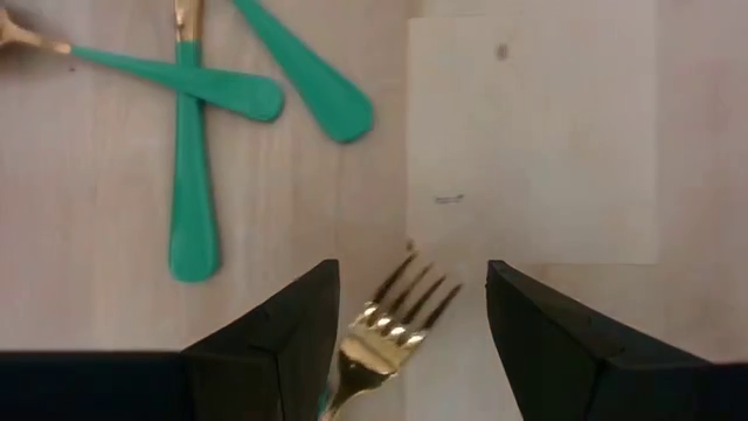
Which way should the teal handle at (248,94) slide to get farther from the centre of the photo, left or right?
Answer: left
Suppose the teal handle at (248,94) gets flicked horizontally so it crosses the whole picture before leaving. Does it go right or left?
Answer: right
